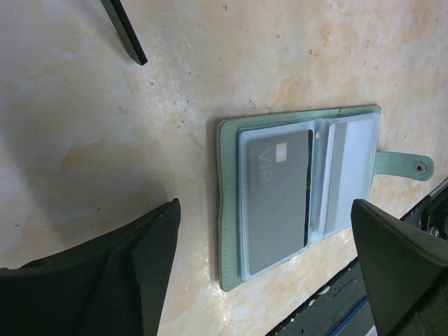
Question: How far must the jaws travel forward to reach the level of the grey card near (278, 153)?
a: 1.6 inches b: 2.7 inches
Answer: a: 1.6 inches

Question: If the jaws kept going straight ahead, would they pass within 0.78 inches of the grey card?
a: No b: Yes
Answer: b: Yes

